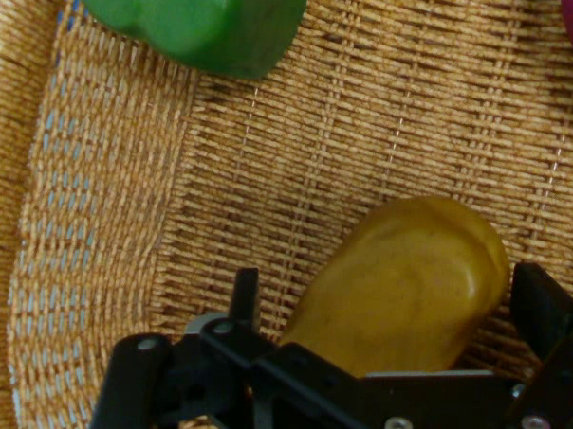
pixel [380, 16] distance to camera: 211 millimeters.
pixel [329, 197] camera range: 216 millimeters.
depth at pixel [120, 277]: 233 millimeters.
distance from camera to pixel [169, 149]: 231 millimeters.
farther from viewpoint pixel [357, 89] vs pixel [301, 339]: Pixel [357, 89].
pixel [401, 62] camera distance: 209 millimeters.
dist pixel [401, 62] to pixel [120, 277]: 138 millimeters.
